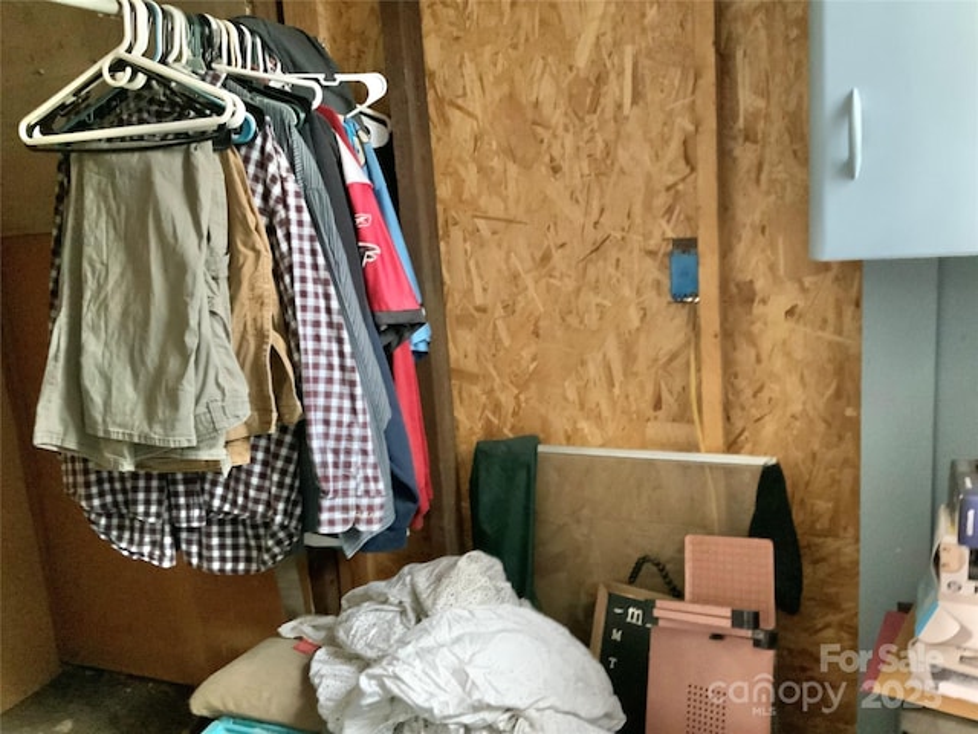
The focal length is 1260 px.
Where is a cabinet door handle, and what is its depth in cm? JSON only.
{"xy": [854, 133], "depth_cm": 200.7}
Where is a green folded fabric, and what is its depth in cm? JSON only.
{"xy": [506, 506], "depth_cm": 258.9}
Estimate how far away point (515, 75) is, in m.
2.50
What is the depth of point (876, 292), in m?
2.26
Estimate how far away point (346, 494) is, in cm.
201.0
